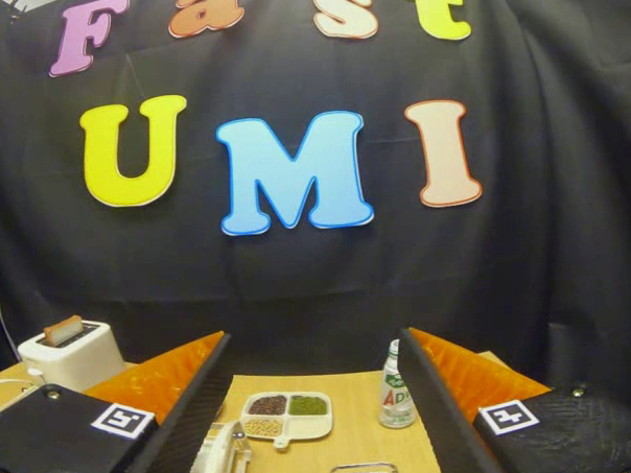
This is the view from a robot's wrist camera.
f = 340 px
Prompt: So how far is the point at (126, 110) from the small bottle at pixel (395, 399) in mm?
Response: 923

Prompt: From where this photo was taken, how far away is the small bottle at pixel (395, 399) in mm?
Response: 451

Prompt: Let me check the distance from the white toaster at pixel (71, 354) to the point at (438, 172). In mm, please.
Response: 882

